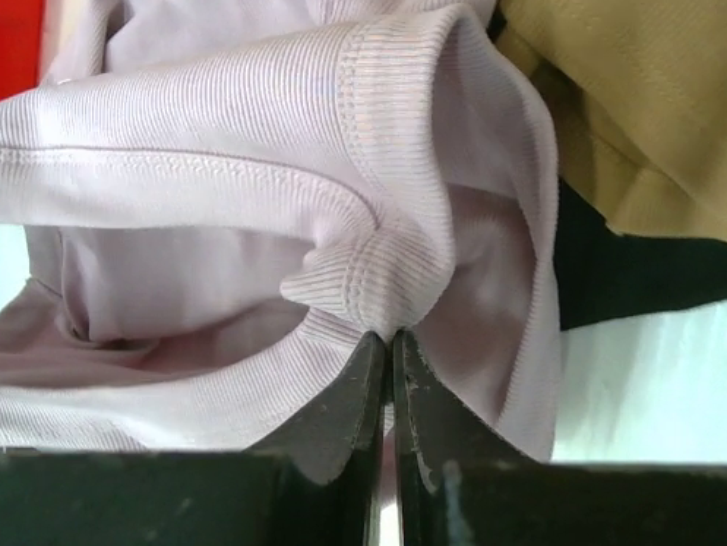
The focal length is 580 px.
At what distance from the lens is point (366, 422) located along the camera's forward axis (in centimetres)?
9.0

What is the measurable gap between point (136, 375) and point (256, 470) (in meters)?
0.232

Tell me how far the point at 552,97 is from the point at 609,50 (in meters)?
0.025

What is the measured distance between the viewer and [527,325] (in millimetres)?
147

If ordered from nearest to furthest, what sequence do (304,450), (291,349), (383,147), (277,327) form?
(304,450) → (383,147) → (291,349) → (277,327)

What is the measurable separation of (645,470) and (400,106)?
100mm

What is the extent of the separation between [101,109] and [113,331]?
0.167m

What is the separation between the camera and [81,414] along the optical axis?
0.226m

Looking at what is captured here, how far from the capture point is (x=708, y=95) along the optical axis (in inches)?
5.14

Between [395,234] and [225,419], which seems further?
[225,419]

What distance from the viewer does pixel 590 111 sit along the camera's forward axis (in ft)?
0.509

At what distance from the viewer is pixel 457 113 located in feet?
0.461

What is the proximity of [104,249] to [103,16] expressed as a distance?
0.379 ft

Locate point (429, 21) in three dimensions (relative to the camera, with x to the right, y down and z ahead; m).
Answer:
(0.014, -0.054, 0.120)

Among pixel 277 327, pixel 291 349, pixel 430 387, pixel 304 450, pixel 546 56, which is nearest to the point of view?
pixel 304 450

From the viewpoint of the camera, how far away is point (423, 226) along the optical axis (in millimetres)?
138

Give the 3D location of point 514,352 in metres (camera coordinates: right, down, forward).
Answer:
(0.043, 0.022, 0.160)

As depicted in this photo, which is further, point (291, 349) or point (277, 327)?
point (277, 327)

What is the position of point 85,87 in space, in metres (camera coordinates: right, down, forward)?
(-0.082, -0.055, 0.174)

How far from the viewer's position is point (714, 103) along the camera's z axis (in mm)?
130

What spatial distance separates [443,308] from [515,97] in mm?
60

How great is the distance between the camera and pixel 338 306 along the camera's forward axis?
0.145m
